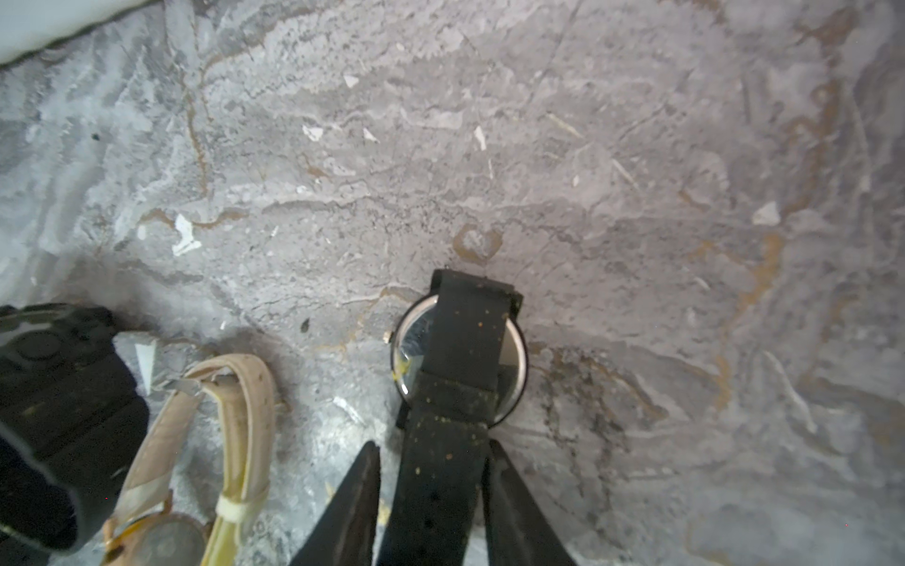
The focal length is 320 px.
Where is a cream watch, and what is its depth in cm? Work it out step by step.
Pixel: (165, 539)
Edges: (142, 443), (266, 500)
Size in the image = sqrt((266 - 142)^2 + (500 - 443)^2) = 136 px
True size ≈ 4.7 cm
Depth = focal length * true size / size in the image = 320 * 4.7 / 136 = 11.1 cm
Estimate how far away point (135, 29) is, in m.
0.12
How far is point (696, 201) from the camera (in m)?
0.09
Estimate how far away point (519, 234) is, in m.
0.10
